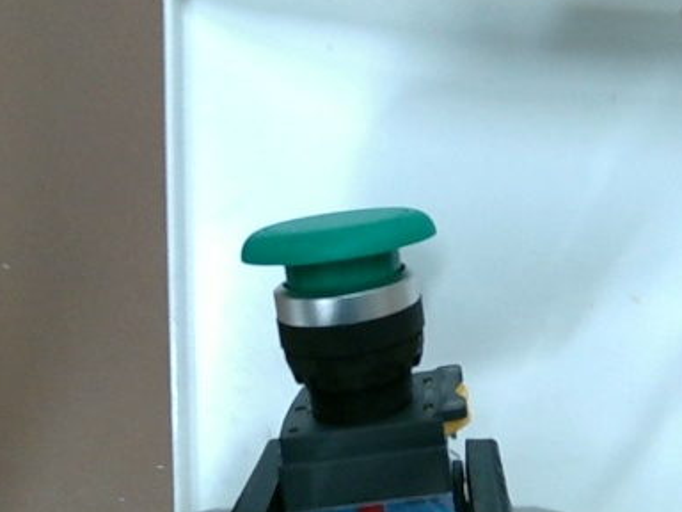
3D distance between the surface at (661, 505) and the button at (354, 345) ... 17 centimetres
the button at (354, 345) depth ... 14 centimetres
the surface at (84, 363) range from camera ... 32 centimetres
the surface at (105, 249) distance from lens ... 30 centimetres
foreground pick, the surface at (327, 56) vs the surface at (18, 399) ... the surface at (327, 56)
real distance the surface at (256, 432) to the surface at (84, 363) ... 11 centimetres
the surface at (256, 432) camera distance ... 24 centimetres
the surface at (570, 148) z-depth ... 22 centimetres
